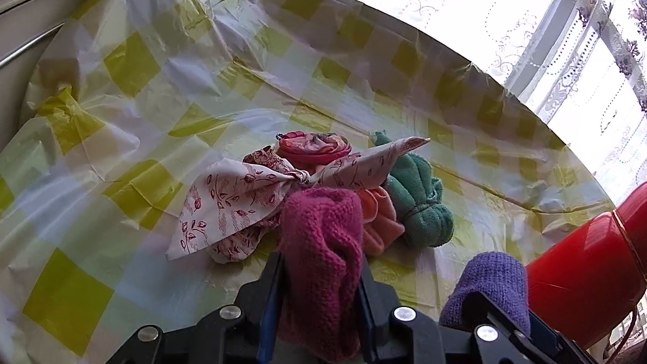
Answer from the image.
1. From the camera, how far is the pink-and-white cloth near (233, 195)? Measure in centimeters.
18 cm
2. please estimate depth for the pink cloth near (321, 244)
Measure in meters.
0.09 m
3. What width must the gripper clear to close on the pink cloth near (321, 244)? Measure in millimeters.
26 mm
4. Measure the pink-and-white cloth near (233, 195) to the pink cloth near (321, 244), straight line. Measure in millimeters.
109 mm
